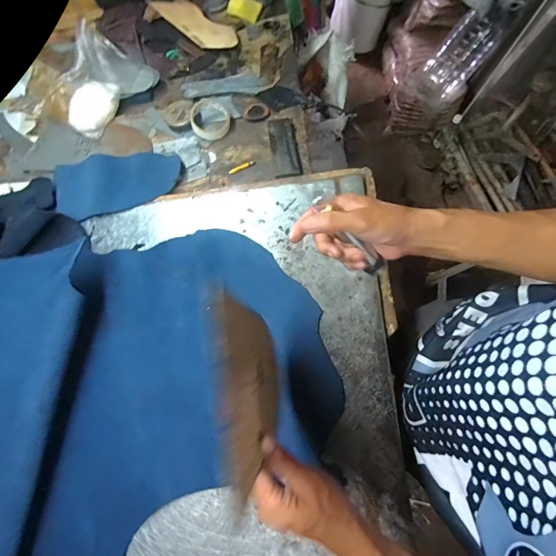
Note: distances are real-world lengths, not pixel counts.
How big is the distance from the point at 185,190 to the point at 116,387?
1.328 feet

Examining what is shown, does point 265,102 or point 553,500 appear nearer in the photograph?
point 553,500

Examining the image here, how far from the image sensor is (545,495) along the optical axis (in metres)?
0.242

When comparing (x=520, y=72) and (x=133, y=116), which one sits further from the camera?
(x=520, y=72)

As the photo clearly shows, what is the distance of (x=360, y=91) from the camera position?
182.2 cm

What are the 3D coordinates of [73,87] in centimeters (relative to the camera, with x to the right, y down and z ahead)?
(-47.6, -44.2, 75.8)

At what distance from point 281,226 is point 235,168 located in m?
0.193

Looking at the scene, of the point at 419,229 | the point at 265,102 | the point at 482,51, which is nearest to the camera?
the point at 419,229

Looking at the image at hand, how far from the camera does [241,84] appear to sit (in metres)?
0.809

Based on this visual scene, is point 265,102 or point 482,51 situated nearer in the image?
point 265,102

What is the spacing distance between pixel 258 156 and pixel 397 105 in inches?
48.47

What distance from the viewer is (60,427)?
47.4 centimetres

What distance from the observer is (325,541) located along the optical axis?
0.299 meters

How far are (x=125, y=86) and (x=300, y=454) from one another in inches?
34.50

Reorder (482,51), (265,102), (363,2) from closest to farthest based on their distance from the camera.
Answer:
(265,102)
(482,51)
(363,2)

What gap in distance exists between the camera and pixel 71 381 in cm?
50.3

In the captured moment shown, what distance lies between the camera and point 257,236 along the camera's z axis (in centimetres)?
61.2

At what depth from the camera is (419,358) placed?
46.3cm

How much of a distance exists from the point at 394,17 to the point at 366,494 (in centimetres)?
227.3

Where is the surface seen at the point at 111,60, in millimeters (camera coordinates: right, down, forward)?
(-393, -512, 768)

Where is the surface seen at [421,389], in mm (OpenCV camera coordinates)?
(173, 134, 392)

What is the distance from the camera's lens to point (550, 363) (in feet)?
0.750

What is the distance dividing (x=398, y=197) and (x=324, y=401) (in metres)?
1.463
